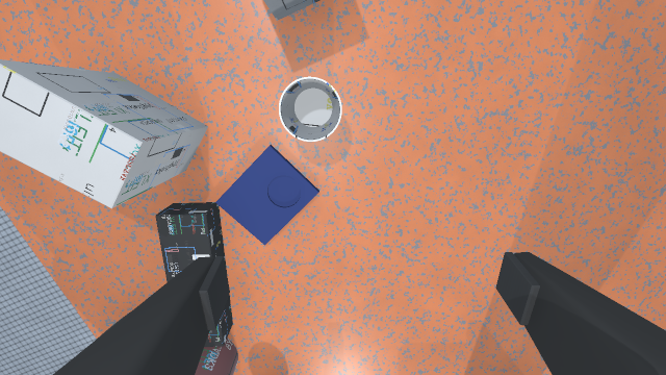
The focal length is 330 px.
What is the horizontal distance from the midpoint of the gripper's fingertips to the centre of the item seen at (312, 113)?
5 cm

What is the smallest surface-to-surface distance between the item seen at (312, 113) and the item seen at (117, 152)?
8 cm

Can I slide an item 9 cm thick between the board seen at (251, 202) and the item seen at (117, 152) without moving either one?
No

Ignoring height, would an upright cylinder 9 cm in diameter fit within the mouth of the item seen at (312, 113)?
No

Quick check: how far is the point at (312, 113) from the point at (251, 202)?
11 cm

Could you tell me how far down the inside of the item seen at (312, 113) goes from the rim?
6 cm

